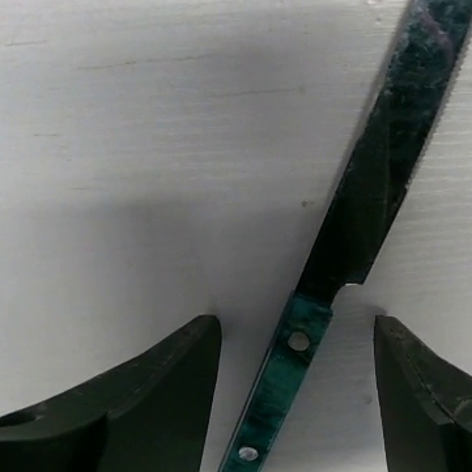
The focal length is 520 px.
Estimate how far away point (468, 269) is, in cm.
14.3
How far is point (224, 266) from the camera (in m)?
0.14
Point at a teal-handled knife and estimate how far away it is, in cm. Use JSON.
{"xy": [417, 75], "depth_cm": 11.7}
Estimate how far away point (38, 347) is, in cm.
15.0
